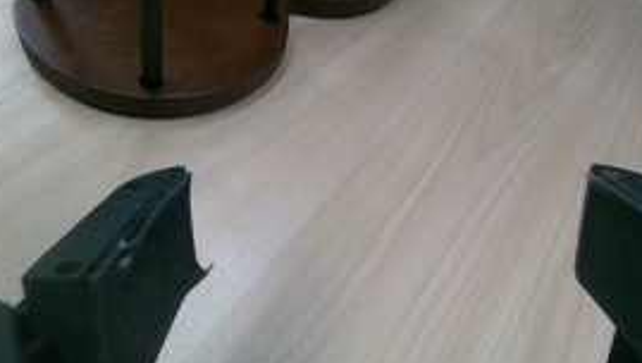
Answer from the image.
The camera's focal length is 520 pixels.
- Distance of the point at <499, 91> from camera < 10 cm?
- nope
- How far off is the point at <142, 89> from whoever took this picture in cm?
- roughly 18.7 cm
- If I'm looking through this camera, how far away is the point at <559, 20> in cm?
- roughly 30.3 cm
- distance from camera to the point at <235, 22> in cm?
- roughly 22.0 cm
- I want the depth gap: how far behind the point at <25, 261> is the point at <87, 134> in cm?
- roughly 3.0 cm
